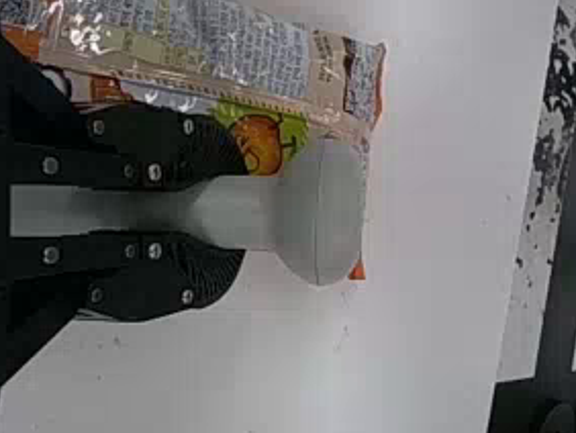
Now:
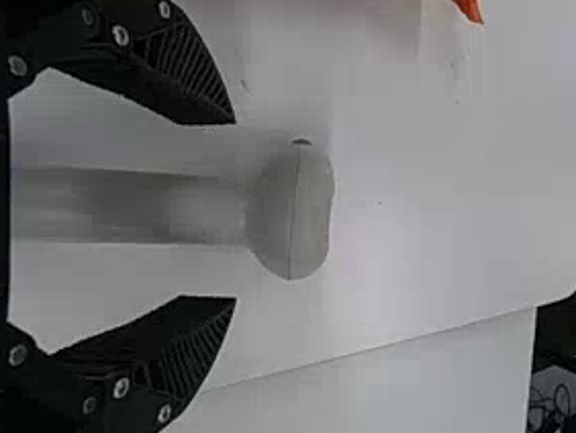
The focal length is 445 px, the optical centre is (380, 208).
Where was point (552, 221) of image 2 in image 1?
[443, 423]
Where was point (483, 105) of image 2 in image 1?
[372, 326]
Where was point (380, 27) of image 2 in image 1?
[269, 273]
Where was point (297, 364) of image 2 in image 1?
out of view
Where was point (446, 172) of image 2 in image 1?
[326, 393]
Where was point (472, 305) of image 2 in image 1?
out of view
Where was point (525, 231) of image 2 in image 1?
out of view
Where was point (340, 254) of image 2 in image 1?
out of view
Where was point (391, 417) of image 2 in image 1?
out of view
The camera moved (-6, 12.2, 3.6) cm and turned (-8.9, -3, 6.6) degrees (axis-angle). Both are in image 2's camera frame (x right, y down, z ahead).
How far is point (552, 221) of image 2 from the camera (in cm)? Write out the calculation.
Match in image 1: (443, 423)
Lens distortion: small
With the camera's turn undone = (443, 423) rotated by (8.9, 3, -6.6) degrees = (482, 336)
Shift in y = 336 - 221 = 115 px
Pixels from centre = 336 - 208 = 128 px
Depth = (focal length · move down - pixels from centre · move ahead) / shift = (445 · 12.2 - 128 · 3.6) / 115 = (5429 - 460.8) / 115 = 4968.2 / 115 = 43.2 cm
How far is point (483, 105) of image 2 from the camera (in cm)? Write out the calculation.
Match in image 1: (372, 326)
Lens distortion: small
With the camera's turn undone = (372, 326) rotated by (8.9, 3, -6.6) degrees = (405, 253)
Shift in y = 253 - 105 = 148 px
Pixels from centre = 253 - 208 = 45 px
Depth = (focal length · move down - pixels from centre · move ahead) / shift = (445 · 12.2 - 45 · 3.6) / 148 = (5429 - 162) / 148 = 5267 / 148 = 35.6 cm
